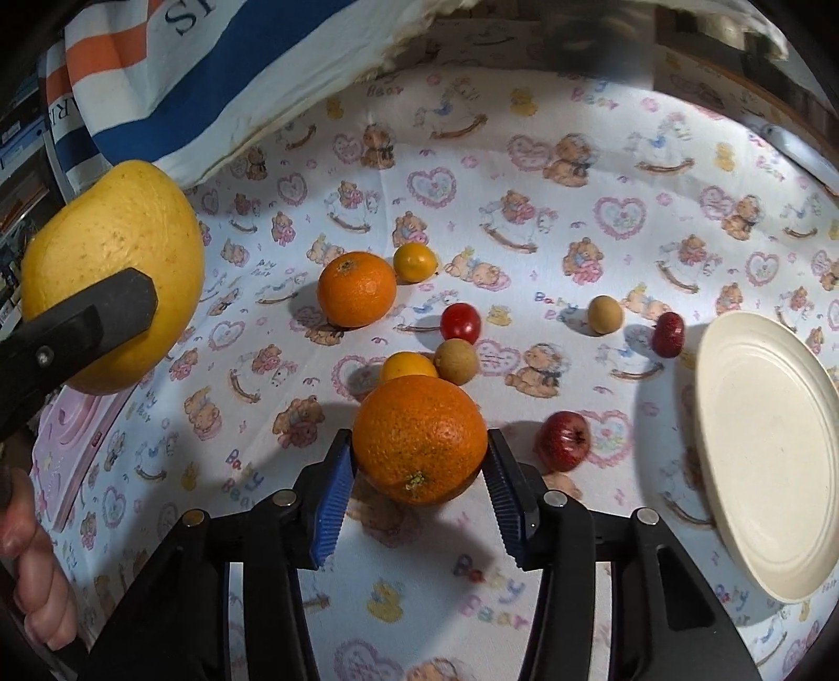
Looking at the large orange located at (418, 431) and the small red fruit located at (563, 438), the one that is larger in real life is the large orange.
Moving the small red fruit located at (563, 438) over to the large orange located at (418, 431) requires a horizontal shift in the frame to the left.
